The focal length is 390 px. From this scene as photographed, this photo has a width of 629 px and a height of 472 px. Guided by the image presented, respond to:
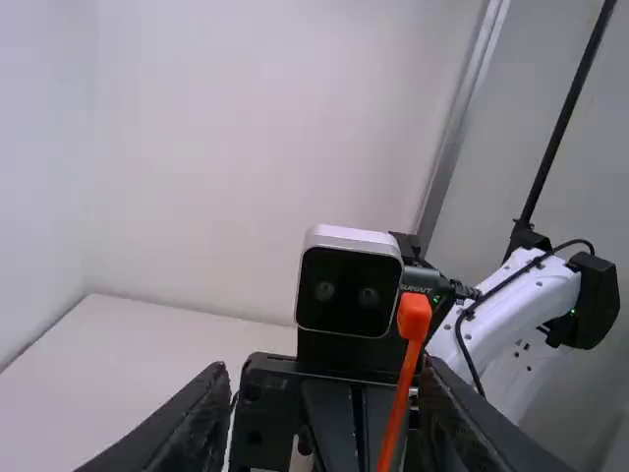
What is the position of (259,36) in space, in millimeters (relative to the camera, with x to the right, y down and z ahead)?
(-136, -436, 819)

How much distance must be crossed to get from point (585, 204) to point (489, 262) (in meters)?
0.271

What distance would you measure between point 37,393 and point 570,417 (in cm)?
138.4

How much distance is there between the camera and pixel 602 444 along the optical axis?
119.3 cm

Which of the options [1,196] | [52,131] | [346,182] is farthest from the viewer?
[346,182]

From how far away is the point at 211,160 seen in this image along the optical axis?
896 millimetres

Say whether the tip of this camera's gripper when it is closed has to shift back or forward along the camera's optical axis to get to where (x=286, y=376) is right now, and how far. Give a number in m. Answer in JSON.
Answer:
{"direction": "forward", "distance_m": 0.073}

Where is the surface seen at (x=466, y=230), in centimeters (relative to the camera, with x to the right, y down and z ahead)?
(35.7, -2.3, 95.6)

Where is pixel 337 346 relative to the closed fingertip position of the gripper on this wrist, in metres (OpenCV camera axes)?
(0.006, 0.017, 0.089)

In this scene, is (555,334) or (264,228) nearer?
(555,334)

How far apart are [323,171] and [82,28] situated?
0.573 m

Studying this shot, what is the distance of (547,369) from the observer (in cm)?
42.3

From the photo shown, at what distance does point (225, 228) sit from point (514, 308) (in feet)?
2.394

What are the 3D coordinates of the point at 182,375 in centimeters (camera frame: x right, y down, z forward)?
(-28.5, 27.4, 77.3)

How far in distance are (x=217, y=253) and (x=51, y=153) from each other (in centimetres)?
40.2

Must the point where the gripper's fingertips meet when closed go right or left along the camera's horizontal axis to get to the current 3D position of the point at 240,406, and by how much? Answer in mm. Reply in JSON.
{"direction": "left", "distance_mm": 37}

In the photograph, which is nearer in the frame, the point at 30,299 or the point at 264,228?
the point at 30,299

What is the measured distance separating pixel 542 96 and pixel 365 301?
90.8 centimetres

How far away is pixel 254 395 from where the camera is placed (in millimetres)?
168

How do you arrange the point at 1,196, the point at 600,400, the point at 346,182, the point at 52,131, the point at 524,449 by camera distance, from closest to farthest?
the point at 524,449, the point at 1,196, the point at 52,131, the point at 346,182, the point at 600,400

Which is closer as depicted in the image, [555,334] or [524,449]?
[524,449]

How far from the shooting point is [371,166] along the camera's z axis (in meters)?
0.916

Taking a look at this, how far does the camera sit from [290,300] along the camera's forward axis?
1013mm

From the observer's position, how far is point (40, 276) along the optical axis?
2.516ft

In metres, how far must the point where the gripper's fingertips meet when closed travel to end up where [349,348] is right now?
0.092

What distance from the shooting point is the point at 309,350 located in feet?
0.611

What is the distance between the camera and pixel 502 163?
90.6 centimetres
